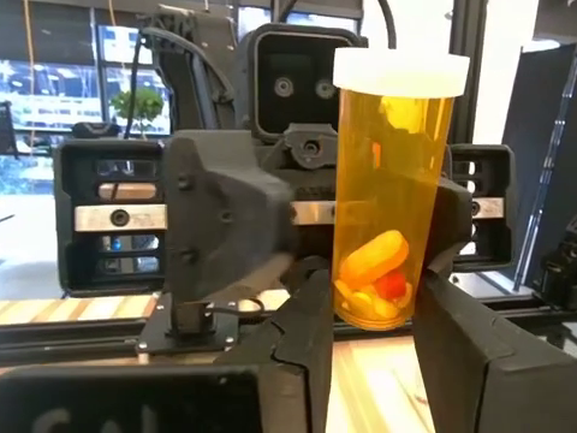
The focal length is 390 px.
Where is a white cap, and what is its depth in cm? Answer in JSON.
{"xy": [385, 72], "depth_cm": 7.2}
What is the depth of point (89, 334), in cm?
52.1
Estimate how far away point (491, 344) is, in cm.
6.4
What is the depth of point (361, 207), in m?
0.088
